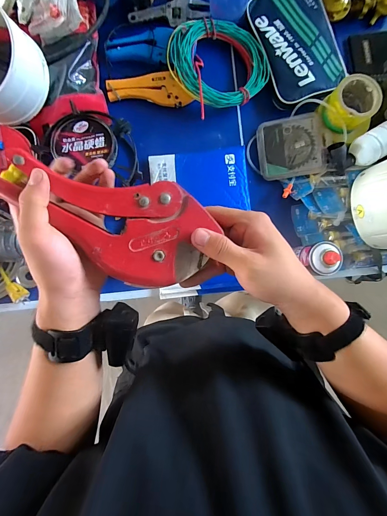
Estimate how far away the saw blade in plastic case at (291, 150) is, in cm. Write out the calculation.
Edges: (257, 153), (324, 140)
Actual size across the view ~ 16.2 cm
Size in pixels = sqrt((324 - 257)**2 + (153 - 140)**2) = 68 px
Focal length ~ 270 px
Distance = focal length * actual size / size in pixels = 270 * 16.2 / 68 = 64.3 cm
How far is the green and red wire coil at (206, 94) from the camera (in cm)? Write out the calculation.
Edges: (167, 65), (268, 65)
Actual size across the view ~ 23.1 cm
Size in pixels = 268 - 167 = 101 px
Distance = focal length * actual size / size in pixels = 270 * 23.1 / 101 = 61.8 cm
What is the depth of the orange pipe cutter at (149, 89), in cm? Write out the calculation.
Edges: (107, 97), (192, 97)
Actual size across the view ~ 20.2 cm
Size in pixels = 192 - 107 = 85 px
Distance = focal length * actual size / size in pixels = 270 * 20.2 / 85 = 64.2 cm
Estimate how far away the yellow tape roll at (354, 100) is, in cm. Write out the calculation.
Edges: (375, 80), (329, 130)
Actual size across the view ~ 15.2 cm
Size in pixels = sqrt((375 - 329)**2 + (130 - 80)**2) = 68 px
Distance = focal length * actual size / size in pixels = 270 * 15.2 / 68 = 60.4 cm
